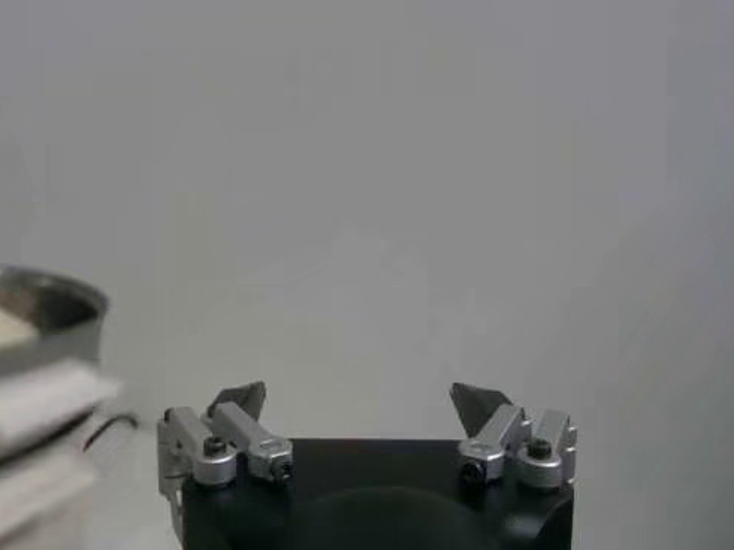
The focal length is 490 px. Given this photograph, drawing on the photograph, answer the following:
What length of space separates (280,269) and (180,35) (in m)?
0.303

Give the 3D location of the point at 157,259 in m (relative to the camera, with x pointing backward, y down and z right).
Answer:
(-0.607, -0.020, -0.267)

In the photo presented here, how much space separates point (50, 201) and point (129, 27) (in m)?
0.252

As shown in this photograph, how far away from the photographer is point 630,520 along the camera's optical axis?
1.710 ft

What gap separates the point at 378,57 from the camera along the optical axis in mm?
517

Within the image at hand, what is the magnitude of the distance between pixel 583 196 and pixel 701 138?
0.358 ft

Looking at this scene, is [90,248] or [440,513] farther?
[90,248]

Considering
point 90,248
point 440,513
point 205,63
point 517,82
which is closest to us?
point 440,513

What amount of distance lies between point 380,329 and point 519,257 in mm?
167

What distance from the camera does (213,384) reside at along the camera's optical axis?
0.607 meters

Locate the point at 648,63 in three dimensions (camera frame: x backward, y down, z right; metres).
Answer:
(-0.464, -0.194, 0.258)

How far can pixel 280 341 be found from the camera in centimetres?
58.1

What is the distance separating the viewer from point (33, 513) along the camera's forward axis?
0.263 m

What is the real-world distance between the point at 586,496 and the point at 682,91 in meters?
0.410

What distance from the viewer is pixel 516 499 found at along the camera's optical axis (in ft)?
0.463

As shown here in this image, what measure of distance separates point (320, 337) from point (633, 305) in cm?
32.7

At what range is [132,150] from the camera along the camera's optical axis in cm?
59.9

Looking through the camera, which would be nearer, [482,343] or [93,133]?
[482,343]

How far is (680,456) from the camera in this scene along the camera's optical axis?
504 mm

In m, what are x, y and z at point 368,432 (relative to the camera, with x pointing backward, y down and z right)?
(-0.571, 0.184, 0.001)

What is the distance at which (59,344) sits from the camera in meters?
0.297

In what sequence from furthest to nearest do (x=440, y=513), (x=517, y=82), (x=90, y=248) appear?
(x=90, y=248) > (x=517, y=82) > (x=440, y=513)
